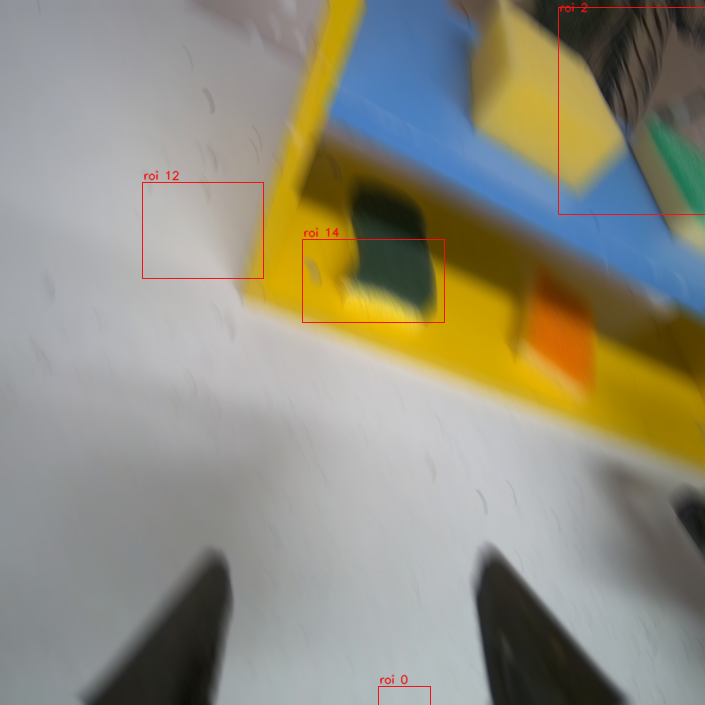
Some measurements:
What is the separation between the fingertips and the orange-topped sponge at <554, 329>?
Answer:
The orange-topped sponge at <554, 329> sits 32 cm from the gripper's fingertips.
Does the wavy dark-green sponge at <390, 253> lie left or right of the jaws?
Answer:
Aligning the TCP with the wavy dark-green sponge at <390, 253> requires a shift to the right.
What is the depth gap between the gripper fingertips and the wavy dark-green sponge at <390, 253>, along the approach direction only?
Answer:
In the gripper's forward direction, the gap from the tips to the wavy dark-green sponge at <390, 253> measures 24 cm.
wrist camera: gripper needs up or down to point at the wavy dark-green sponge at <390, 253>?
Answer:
Per the wrist feed, pointing the jaws at the wavy dark-green sponge at <390, 253> needs a move up.
